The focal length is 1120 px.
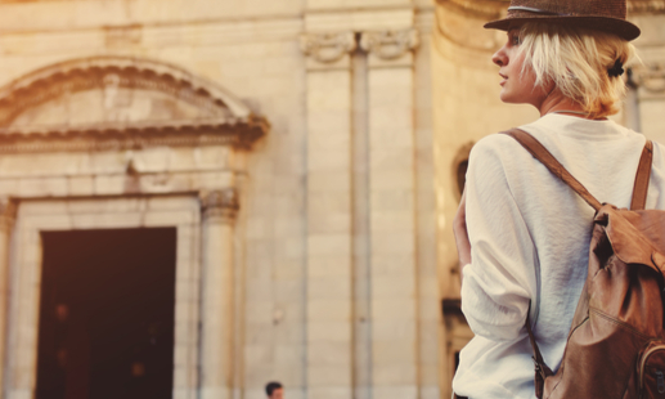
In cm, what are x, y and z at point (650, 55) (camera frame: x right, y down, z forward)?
(599, -271, 2111)

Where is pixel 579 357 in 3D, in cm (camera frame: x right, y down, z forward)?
(46, 29, 210)

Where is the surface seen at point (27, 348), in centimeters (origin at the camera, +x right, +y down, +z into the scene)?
(-536, 261, 1968)

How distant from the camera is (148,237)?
24.2 m

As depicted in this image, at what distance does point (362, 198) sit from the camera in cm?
1933

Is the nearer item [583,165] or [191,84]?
[583,165]

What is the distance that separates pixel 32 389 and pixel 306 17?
8.12m

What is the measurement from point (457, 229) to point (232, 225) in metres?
17.0

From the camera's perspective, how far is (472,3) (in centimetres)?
2131

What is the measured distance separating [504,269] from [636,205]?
38 centimetres

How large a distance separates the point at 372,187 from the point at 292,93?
2.42 meters

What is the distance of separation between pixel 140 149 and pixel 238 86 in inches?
82.8

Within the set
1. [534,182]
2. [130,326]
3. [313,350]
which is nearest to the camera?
[534,182]

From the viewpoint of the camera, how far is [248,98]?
20172mm

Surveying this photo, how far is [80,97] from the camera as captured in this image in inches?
807

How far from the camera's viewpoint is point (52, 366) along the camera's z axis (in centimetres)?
2093

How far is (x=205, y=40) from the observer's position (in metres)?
20.5

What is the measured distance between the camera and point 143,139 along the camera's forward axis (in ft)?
64.9

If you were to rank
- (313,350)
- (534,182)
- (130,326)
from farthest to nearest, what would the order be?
(130,326) > (313,350) > (534,182)

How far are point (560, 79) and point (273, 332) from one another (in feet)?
55.4

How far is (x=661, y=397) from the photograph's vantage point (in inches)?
80.6

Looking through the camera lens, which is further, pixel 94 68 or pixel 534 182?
pixel 94 68

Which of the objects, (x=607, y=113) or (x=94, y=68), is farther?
(x=94, y=68)
